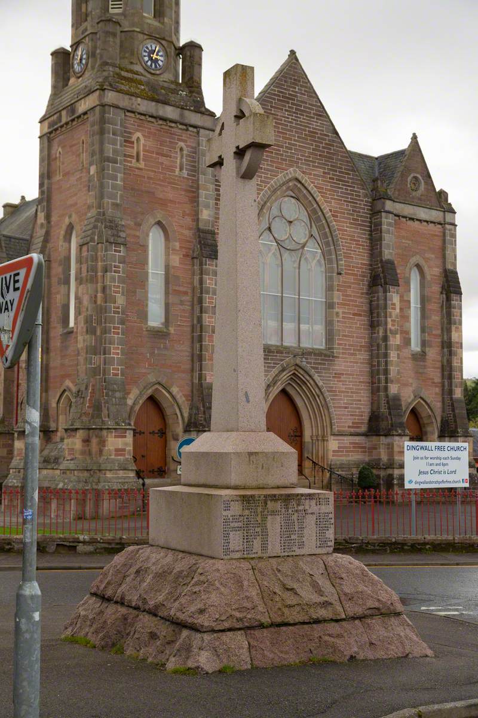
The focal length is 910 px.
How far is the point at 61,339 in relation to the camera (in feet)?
86.4

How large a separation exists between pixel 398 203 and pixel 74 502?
1574 cm

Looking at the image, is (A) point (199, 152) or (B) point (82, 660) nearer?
(B) point (82, 660)

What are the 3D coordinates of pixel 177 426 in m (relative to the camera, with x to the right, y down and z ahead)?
(-1.75, 1.90, 25.78)

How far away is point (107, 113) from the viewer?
24.7 meters

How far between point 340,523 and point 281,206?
12.1 m

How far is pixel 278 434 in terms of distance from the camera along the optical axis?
29.0 metres

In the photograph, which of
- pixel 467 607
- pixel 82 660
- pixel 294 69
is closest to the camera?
pixel 82 660

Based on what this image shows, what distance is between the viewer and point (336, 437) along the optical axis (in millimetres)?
29391

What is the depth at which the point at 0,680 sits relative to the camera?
6.82m

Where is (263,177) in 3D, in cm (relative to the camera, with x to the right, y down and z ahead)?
(75, -560, 2819)

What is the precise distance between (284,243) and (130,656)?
2241cm

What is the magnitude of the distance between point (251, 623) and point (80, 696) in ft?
4.84

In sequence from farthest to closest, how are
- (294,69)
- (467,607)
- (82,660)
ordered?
(294,69) > (467,607) > (82,660)

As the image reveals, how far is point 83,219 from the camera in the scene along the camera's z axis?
83.5 feet

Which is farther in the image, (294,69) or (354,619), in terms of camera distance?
(294,69)

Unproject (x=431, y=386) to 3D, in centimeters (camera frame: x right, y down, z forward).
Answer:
(682, 96, 3238)

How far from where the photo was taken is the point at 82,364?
78.9ft

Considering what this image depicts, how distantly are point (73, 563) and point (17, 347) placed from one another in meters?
11.8

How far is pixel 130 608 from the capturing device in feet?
26.1

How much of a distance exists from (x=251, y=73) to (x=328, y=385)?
21137 millimetres

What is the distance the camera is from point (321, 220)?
29938 millimetres

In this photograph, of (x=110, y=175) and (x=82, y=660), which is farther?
(x=110, y=175)
